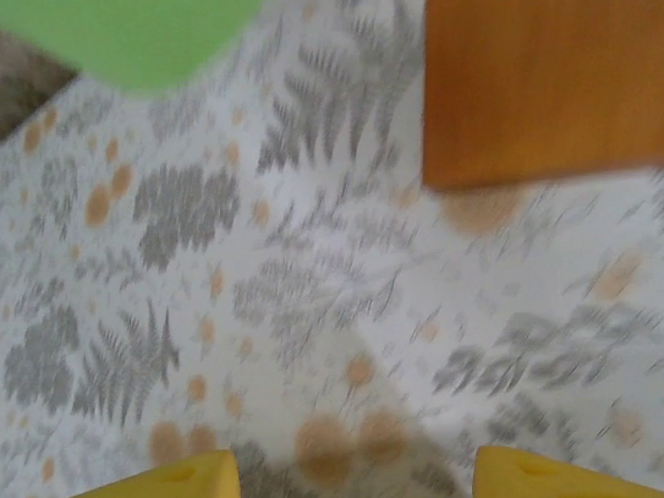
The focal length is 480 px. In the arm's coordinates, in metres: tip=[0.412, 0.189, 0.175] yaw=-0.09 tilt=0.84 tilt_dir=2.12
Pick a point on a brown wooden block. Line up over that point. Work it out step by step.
Brown wooden block: pixel (547, 87)
Going straight down, the gripper lands at: (539, 418)
Gap right in the picture ≈ 0.023 m
Gap up in the picture ≈ 0.149 m
Picture right, in the arm's axes = (cos(yaw), sin(yaw)) = (cos(-0.09), sin(-0.09)) = (0.996, -0.090)
Picture up, in the arm's axes = (-sin(yaw), cos(yaw)) = (0.090, 0.996)
Move = gap right × picture right + gap up × picture up = 0.023 × (0.996, -0.090) + 0.149 × (0.090, 0.996) = (0.036, 0.146) m
New position = tip + move = (0.412, 0.189) + (0.036, 0.146) = (0.448, 0.335) m
Distance to move = √(0.036² + 0.146²) = 0.150 m
Lined up to begin with (within 0.02 m)? 0.150 ≥ 0.02, so no
